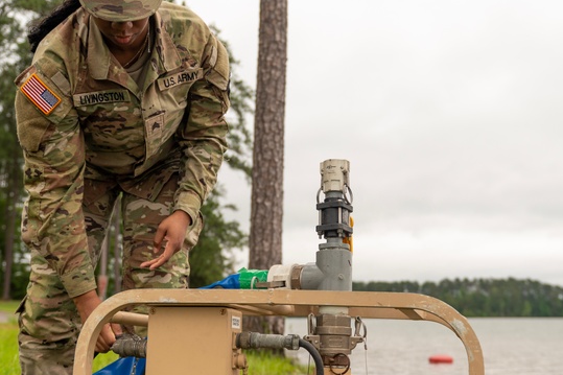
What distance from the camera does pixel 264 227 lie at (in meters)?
8.13

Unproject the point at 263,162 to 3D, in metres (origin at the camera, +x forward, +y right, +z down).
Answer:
(8.17, -0.21, -0.29)

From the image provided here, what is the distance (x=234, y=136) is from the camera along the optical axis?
25.9 meters

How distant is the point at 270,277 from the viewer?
223 centimetres

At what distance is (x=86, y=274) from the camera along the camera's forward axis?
265cm

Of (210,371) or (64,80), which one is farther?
(64,80)

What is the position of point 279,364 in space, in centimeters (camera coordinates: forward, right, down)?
(805, -2, 210)

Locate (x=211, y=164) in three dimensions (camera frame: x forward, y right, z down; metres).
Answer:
(3.04, -0.31, -0.10)

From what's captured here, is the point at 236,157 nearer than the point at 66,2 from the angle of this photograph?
No

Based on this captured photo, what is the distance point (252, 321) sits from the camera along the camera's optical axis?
26.1 feet

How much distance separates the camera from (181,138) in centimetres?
311

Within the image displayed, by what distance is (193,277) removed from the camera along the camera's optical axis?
1235 inches

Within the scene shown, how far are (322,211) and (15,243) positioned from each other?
133 ft

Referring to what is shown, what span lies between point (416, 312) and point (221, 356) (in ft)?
2.06

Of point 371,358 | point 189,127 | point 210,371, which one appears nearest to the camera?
point 210,371

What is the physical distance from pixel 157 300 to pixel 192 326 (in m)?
0.16

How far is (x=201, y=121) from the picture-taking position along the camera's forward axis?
3031mm

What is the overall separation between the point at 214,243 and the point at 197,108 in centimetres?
2679

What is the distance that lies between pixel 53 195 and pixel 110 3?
76 cm

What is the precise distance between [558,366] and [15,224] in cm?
2949

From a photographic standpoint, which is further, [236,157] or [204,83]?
[236,157]

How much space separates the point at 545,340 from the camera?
99.4ft

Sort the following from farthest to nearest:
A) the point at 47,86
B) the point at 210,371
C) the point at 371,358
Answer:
the point at 371,358, the point at 47,86, the point at 210,371
